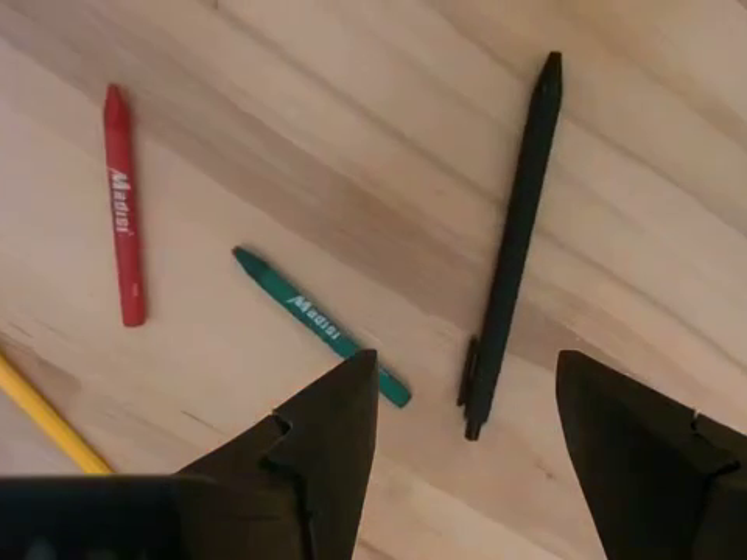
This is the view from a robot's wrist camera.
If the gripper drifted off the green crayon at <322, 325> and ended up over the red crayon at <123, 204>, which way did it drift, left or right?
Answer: left
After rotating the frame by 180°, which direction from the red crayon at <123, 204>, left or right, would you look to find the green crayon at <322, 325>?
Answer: left
